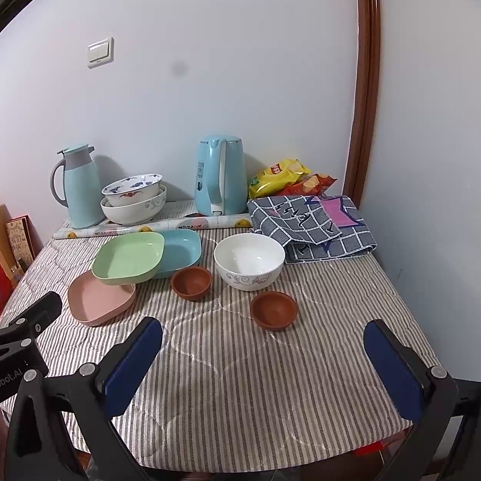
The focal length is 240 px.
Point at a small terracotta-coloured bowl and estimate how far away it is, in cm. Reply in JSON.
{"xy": [274, 310], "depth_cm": 37.3}
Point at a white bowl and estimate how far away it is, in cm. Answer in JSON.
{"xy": [248, 259], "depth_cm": 45.3}
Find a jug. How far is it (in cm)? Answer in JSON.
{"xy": [220, 190], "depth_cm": 55.6}
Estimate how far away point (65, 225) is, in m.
0.57
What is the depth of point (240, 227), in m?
0.59
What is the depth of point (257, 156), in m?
0.69
